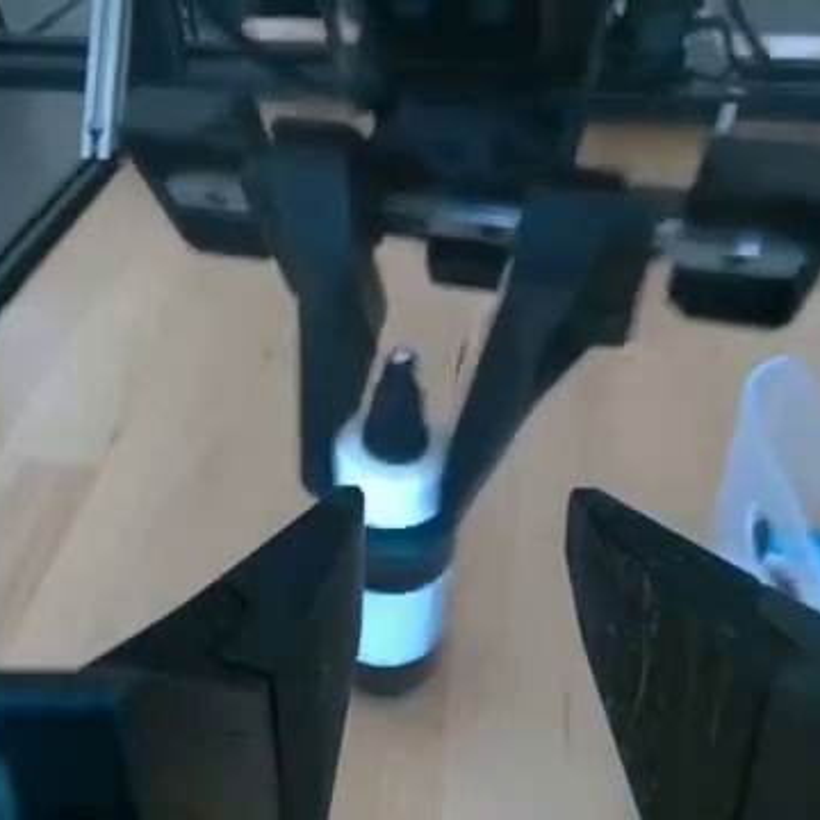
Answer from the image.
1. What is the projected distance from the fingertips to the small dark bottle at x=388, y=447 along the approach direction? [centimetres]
about 5.0 cm
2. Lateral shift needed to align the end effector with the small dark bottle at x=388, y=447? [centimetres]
left by 1.4 cm
